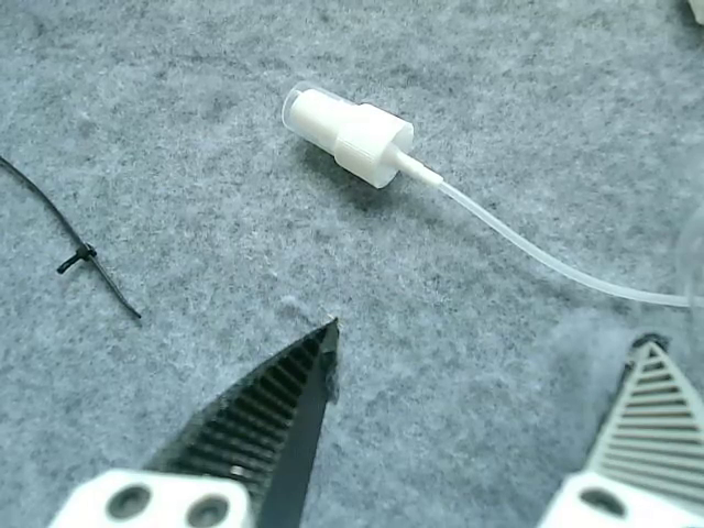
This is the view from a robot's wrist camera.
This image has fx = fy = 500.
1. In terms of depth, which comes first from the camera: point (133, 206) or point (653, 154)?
Point (653, 154).
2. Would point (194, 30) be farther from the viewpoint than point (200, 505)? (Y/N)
Y.
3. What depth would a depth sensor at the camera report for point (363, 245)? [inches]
~6.4 inches.
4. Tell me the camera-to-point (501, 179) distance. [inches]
~6.3 inches.
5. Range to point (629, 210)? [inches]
~6.0 inches.
